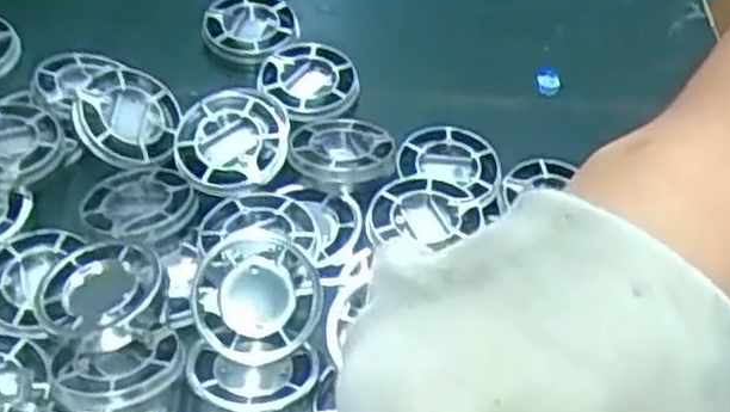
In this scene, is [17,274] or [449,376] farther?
[17,274]

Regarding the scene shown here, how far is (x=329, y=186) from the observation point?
0.32 m

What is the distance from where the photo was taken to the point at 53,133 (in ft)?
1.09

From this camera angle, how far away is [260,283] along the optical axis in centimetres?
27.9

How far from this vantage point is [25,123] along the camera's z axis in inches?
12.98

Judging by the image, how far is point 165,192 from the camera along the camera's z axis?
318 mm

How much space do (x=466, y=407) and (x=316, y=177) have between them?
16.3 centimetres

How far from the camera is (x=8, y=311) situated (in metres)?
0.29

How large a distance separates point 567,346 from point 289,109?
0.20m

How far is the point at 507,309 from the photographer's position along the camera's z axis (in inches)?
7.33

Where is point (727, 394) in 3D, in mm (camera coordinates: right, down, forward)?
(74, 39, 187)

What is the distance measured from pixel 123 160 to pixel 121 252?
0.151 feet

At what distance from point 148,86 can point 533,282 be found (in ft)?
0.67

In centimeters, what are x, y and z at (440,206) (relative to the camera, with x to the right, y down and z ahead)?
(2.6, 0.0, 31.3)

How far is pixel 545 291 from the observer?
0.19 meters

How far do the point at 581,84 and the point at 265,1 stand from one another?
13.9cm

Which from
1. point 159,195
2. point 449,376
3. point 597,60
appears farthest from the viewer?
point 597,60

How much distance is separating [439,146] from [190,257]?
100mm

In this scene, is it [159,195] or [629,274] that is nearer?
[629,274]

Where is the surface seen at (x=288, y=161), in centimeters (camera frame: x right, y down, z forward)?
(-2.7, -1.6, 32.7)

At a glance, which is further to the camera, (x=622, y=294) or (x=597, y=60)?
(x=597, y=60)

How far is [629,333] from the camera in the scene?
0.18 m

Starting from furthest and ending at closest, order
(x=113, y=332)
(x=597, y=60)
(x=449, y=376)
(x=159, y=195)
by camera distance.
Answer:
(x=597, y=60)
(x=159, y=195)
(x=113, y=332)
(x=449, y=376)
